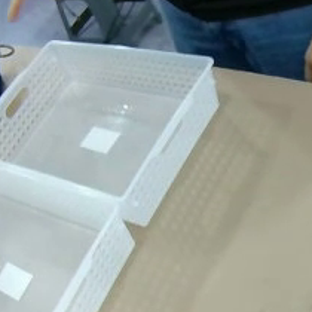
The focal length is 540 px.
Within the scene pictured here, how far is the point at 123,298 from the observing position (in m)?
0.566

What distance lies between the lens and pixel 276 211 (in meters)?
0.560

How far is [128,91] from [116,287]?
0.973 feet

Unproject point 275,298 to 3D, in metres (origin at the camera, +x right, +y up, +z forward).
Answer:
(0.114, -0.137, 0.501)

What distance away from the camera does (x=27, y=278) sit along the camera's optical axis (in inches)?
24.80

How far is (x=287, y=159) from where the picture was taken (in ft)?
1.960

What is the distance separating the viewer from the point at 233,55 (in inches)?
36.22

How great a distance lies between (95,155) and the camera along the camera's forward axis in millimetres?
710

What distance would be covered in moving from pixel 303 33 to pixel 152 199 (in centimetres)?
37.9

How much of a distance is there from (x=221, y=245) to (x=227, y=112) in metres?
0.191

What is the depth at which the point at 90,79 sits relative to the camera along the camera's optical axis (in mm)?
798

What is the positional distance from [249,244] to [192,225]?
2.79 inches

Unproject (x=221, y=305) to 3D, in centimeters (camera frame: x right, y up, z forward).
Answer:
(6.3, -14.7, 51.7)

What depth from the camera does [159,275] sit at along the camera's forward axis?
566mm

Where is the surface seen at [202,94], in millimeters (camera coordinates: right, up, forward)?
(53, 73, 635)

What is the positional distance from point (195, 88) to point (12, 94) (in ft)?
0.927

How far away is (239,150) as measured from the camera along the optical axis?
2.068 feet
